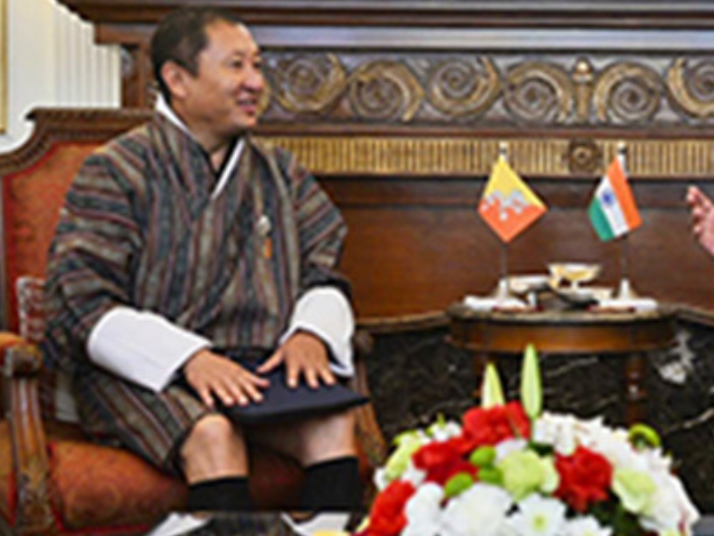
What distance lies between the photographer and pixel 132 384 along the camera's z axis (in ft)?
10.9

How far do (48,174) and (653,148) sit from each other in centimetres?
139

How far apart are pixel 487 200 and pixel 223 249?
0.67 metres

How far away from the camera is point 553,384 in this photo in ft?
14.1

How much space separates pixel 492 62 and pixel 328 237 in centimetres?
99

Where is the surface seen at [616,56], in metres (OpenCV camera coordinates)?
(0.60, -0.49, 4.44)

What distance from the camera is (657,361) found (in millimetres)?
4381

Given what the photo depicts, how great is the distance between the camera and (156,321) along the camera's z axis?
132 inches

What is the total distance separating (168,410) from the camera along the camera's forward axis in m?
3.28

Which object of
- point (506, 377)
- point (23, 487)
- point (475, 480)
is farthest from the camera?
point (506, 377)

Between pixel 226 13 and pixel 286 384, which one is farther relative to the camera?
pixel 226 13

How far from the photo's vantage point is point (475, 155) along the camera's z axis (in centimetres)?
445

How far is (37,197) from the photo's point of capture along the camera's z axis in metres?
3.82

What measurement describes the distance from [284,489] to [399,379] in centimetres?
108

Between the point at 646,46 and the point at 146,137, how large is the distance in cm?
135

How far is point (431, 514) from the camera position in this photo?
2.18 meters

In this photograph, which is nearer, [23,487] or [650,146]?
[23,487]

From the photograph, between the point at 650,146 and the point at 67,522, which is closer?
the point at 67,522

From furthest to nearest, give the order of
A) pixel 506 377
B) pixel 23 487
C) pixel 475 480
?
pixel 506 377, pixel 23 487, pixel 475 480

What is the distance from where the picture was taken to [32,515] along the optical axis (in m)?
3.23

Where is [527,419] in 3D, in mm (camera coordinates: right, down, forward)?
(196, 175, 2245)

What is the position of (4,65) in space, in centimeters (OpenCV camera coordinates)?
(-86, -50, 489)

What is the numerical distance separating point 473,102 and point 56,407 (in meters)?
1.41
